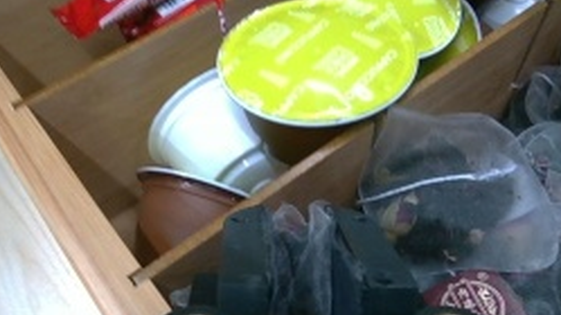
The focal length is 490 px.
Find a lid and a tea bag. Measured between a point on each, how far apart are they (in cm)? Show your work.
Lid: at (316, 61), depth ~ 12.6 cm
Tea bag: at (453, 196), depth ~ 12.7 cm
Offset in the image plane ~ 5.0 cm
Depth offset = 12.7 - 12.6 = 0.1 cm
Total distance = sqrt(offset in the image plane**2 + depth offset**2) = sqrt(5.0**2 + 0.1**2) = 5.0 cm
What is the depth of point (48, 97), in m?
0.14
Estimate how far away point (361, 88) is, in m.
0.12
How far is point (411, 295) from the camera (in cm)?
7.3
